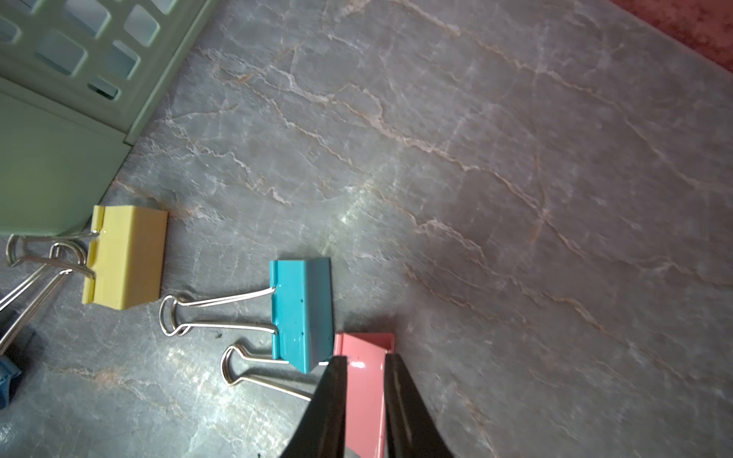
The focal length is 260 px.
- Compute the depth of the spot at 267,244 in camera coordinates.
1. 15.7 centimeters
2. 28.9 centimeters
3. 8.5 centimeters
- 1.
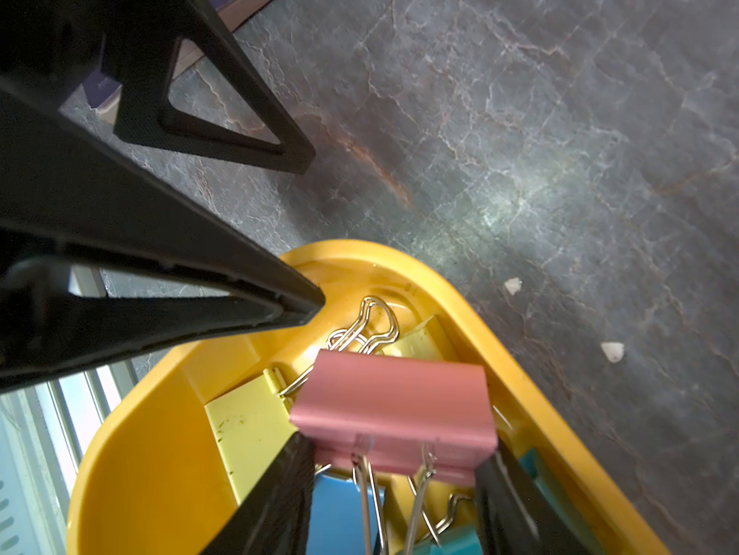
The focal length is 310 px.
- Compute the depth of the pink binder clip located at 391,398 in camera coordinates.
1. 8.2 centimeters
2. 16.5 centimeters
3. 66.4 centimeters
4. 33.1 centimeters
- 1.
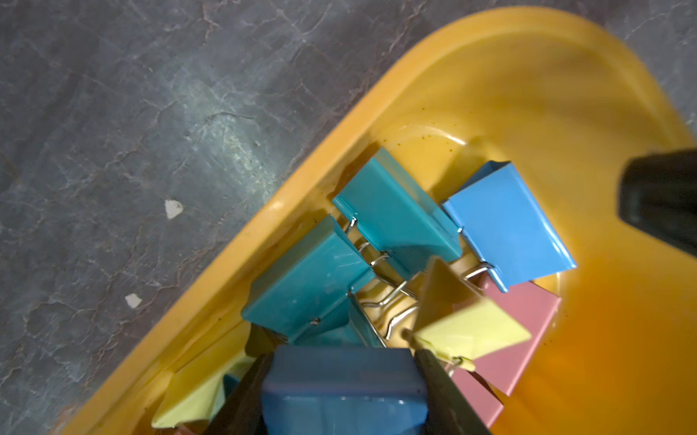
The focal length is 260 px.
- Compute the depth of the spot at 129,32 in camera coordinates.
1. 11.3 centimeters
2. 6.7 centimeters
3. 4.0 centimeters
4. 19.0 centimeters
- 1.
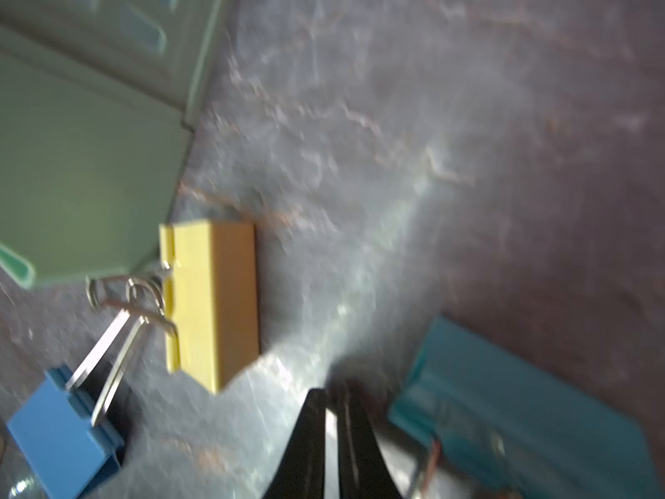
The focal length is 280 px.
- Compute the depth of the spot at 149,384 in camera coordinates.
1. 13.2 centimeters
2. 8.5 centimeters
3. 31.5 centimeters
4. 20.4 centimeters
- 1.
